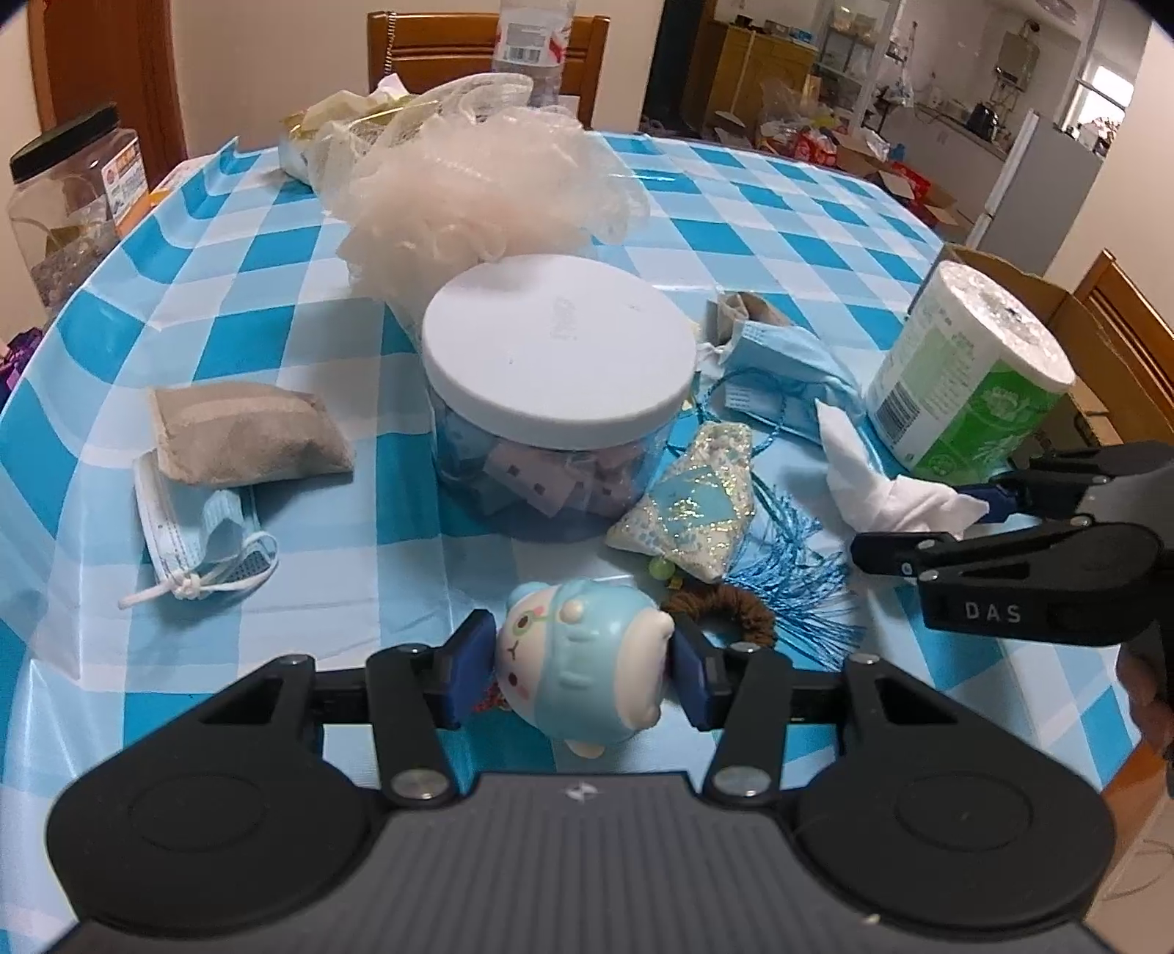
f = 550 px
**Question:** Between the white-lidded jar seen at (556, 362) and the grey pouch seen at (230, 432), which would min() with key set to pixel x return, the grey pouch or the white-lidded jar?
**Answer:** The grey pouch.

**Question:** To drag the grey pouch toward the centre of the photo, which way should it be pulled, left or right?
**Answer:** Right.

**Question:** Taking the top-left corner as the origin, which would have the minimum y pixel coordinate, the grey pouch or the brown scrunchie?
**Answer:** The grey pouch.

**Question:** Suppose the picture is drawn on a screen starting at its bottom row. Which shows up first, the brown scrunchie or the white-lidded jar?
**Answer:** The brown scrunchie.

